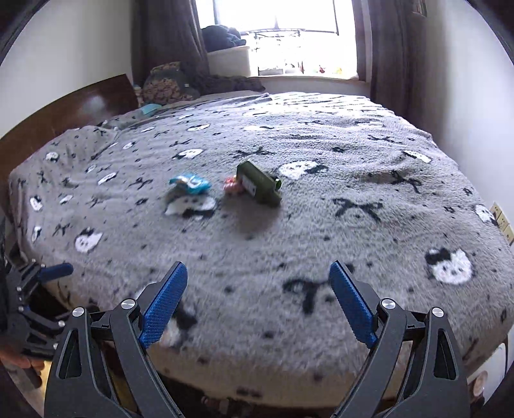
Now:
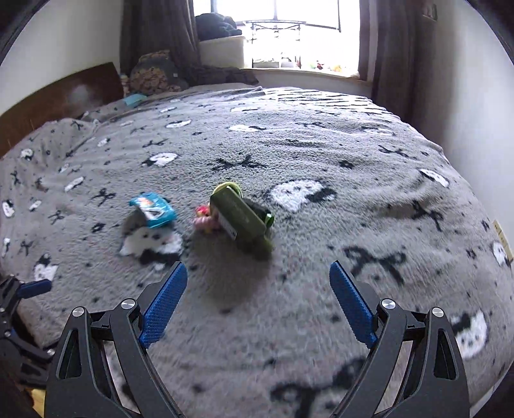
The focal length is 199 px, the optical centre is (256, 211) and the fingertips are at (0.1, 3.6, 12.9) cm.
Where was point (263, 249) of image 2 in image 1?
[274, 201]
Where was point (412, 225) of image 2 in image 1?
[390, 188]
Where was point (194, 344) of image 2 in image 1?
[226, 259]
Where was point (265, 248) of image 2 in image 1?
[276, 200]
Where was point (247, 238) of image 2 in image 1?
[263, 191]
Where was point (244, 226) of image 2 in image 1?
[260, 183]
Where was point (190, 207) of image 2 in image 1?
[219, 181]
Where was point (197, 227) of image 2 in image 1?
[226, 191]
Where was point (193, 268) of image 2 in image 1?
[224, 216]
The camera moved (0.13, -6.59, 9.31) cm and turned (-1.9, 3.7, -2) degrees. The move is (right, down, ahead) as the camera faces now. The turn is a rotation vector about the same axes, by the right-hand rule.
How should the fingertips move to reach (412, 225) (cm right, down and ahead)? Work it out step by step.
In image 1: (390, 188)
Lens distortion: too large to triangulate
Depth ≈ 22.0 cm
Right of the camera ≈ 22.5 cm
Down from the camera ≈ 2.0 cm
From the fingertips = (right, down, depth) - fingertips = (22.5, 2.0, 22.0) - (0.1, 3.6, 12.9) = (22.4, -1.6, 9.1) cm
Between the fingers? no
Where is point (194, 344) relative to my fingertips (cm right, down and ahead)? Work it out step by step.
In image 1: (226, 259)
Lens distortion: too large to triangulate
Depth ≈ 13.6 cm
Right of the camera ≈ -5.3 cm
Down from the camera ≈ 11.4 cm
From the fingertips = (right, down, depth) - fingertips = (-5.3, 11.4, 13.6) - (0.1, 3.6, 12.9) = (-5.4, 7.8, 0.7) cm
Between the fingers? no
